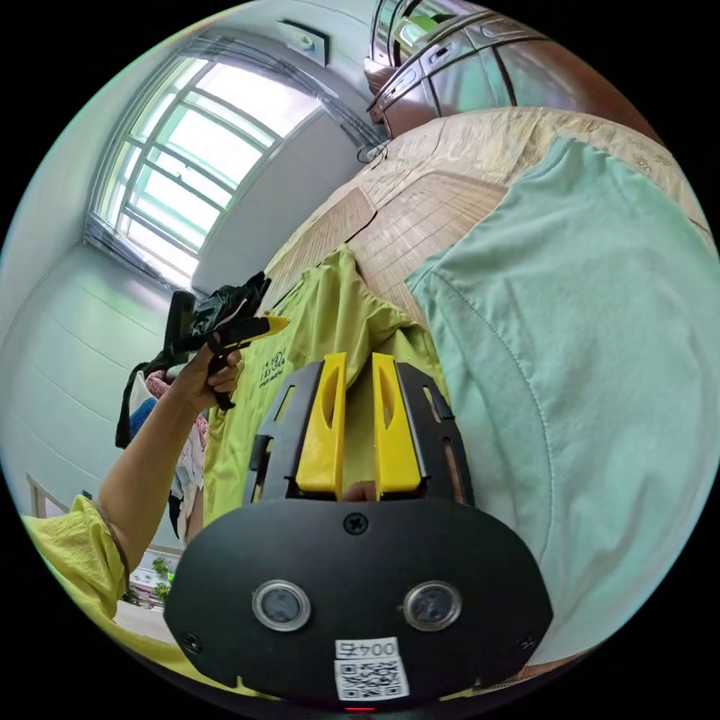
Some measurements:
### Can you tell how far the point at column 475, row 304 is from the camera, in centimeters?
The depth is 15.2 cm.

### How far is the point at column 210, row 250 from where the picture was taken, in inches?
That's 72.4 in.

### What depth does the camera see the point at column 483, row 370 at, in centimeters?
Estimated at 12.6 cm.

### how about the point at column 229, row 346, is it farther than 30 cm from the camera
No

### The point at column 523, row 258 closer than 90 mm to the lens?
No

